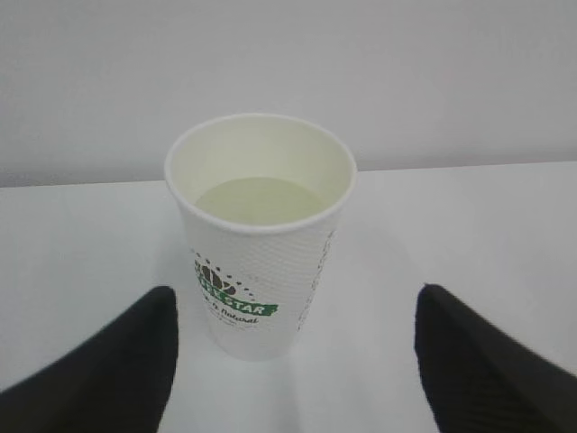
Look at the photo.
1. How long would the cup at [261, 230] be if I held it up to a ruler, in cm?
12
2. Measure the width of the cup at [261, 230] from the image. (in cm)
7
